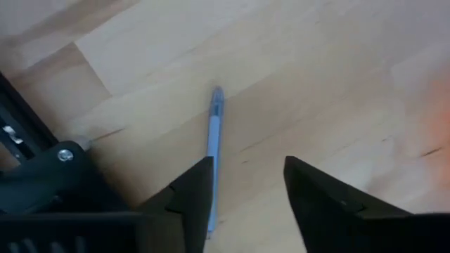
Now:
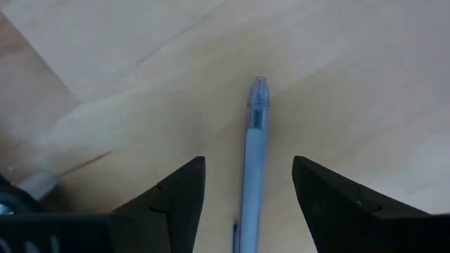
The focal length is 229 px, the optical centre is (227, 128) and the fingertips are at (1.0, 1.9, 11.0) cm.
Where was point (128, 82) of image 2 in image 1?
[140, 85]
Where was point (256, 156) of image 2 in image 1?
[215, 133]
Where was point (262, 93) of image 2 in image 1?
[219, 95]
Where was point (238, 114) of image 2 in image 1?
[205, 107]
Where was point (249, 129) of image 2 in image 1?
[211, 116]
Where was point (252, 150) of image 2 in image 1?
[212, 129]
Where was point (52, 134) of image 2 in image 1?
[90, 114]
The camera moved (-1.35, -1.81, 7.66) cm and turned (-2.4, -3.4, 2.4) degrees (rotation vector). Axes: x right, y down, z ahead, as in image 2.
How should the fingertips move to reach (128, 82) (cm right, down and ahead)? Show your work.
Same point in image 1: (140, 85)
Lens distortion: small
Corrected for the turn = (140, 85) rotated by (2.4, 3.4, -2.4) degrees = (153, 79)
Parallax in x = 153 - 128 = 25 px
Pixels from centre = 153 - 227 = -74 px
Depth = (focal length × move right - pixels from centre × move ahead) / parallax = (229 × (-1.35) - (-74) × 7.66) / 25 = (-309.15 - (-566.84)) / 25 = 257.69 / 25 = 10.3 cm
Right of the camera = (x - centre x) × depth / focal length = (128 - 227) × 10.3 / 229 = -4.5 cm
Down from the camera = (y - centre y) × depth / focal length = (82 - 128) × 10.3 / 229 = -2.1 cm
From the fingertips = (right, down, depth) - fingertips = (-4.5, -2.1, 10.3) - (1.0, 1.9, 11.0) = (-5.5, -4.0, -0.7) cm
Would closing now pinch that exact spot? no
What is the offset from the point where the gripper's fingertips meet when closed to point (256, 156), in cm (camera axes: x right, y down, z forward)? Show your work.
Same point in image 1: (215, 133)
Lens distortion: small
Corrected for the turn = (215, 133) rotated by (2.4, 3.4, -2.4) degrees = (229, 124)
Parallax in y = 124 - 156 = -32 px
Pixels from centre = 124 - 128 = -4 px
Depth = (focal length × move down - pixels from centre × move ahead) / parallax = (229 × (-1.81) - (-4) × 7.66) / (-32) = (-414.49 - (-30.64)) / (-32) = -383.85 / (-32) = 12.0 cm
Right of the camera = (x - centre x) × depth / focal length = (256 - 227) × 12.0 / 229 = 1.5 cm
Down from the camera = (y - centre y) × depth / focal length = (156 - 128) × 12.0 / 229 = 1.5 cm
From the fingertips = (right, down, depth) - fingertips = (1.5, 1.5, 12.0) - (1.0, 1.9, 11.0) = (0.5, -0.4, 1.0) cm
Would closing now pinch that exact spot? maybe
